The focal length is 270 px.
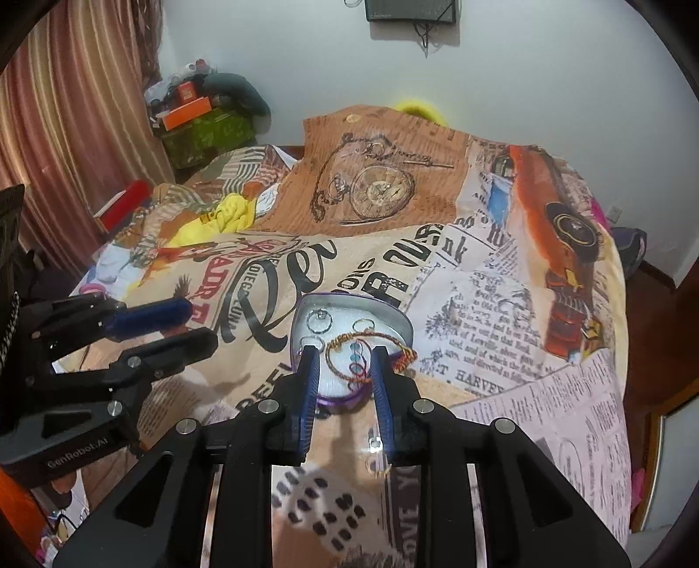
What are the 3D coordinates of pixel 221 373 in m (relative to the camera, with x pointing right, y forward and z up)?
(-0.113, 0.230, -0.081)

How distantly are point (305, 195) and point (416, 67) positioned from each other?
0.994 m

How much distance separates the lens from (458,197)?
1.352ft

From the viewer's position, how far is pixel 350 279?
282mm

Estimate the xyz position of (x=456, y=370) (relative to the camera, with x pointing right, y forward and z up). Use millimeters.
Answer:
(99, 208, -70)

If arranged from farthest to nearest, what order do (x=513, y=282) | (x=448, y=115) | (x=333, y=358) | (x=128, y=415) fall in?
(x=448, y=115)
(x=513, y=282)
(x=333, y=358)
(x=128, y=415)

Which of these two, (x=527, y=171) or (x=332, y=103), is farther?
(x=332, y=103)

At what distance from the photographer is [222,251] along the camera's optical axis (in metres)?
0.369

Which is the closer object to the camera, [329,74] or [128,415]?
[128,415]

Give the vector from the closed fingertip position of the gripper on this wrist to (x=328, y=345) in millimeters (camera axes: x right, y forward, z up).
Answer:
(-11, 83, -9)

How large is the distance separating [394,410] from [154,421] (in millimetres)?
225

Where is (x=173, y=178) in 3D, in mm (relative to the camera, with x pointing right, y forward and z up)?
(-1135, 1462, 744)

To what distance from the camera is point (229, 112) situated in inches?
49.27

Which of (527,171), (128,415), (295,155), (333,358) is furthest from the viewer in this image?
(295,155)

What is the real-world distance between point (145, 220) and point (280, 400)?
941 millimetres

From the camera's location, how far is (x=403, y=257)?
0.298m

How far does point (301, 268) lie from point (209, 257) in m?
0.132

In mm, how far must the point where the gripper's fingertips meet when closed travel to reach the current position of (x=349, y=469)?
98

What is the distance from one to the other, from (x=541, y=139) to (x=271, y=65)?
1.490 m

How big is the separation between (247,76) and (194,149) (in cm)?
56.9

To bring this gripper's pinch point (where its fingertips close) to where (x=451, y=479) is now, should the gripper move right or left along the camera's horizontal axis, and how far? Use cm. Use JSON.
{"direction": "right", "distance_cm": 2.6}

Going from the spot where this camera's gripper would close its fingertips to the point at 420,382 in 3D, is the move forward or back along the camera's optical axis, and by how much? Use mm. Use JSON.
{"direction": "forward", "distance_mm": 77}

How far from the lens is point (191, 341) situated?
0.376 ft

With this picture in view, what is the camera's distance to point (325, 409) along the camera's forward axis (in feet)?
0.642

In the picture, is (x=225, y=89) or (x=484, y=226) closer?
(x=484, y=226)

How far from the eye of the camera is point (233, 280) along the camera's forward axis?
0.967 feet

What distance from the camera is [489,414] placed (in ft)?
0.583
